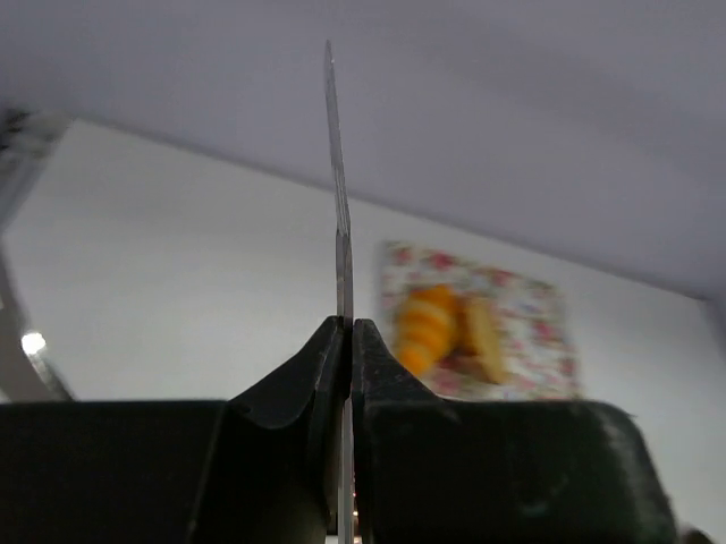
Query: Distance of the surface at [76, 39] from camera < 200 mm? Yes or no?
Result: No.
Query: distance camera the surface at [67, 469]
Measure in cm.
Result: 3.1
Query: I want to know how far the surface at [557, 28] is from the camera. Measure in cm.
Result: 45.4
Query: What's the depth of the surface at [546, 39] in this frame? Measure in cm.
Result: 46.2
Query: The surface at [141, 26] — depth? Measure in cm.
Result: 44.3
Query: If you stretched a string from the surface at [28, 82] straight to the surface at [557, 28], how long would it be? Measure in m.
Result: 0.574
